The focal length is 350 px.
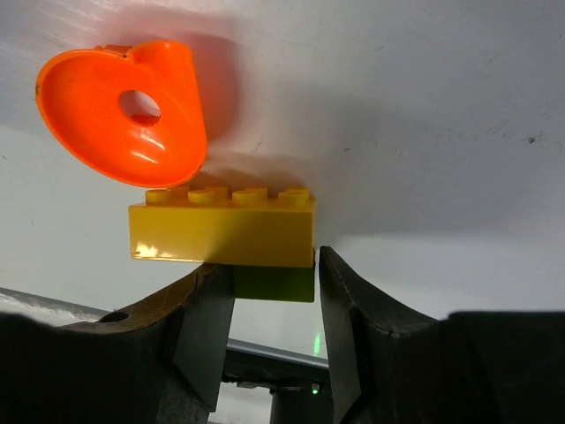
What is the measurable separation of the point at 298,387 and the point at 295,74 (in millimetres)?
292

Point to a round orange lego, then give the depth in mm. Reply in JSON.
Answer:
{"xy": [119, 110], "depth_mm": 104}

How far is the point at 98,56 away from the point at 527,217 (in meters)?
0.158

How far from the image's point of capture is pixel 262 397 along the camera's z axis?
0.483 meters

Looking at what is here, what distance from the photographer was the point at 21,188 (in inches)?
6.11

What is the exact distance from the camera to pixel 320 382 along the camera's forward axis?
0.316 m

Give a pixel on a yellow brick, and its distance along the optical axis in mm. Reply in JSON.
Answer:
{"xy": [221, 231], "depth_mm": 119}

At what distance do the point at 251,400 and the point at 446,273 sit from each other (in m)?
0.416

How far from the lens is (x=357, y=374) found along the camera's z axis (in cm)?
6.3

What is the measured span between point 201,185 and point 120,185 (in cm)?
3.7

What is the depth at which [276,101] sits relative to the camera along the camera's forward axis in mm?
107

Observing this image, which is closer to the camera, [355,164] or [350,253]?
[355,164]

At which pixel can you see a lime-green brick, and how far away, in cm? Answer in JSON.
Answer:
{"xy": [275, 287], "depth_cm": 13.8}

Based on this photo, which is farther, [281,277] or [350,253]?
[350,253]

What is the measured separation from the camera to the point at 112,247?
189 mm

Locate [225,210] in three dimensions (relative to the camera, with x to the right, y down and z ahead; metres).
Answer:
(-0.022, 0.000, 0.117)

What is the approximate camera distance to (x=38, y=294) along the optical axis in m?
0.253

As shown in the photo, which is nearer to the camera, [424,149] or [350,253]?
[424,149]

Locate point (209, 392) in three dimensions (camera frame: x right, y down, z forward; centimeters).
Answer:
(-2.4, 5.4, 10.1)

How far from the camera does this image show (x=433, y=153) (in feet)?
0.385
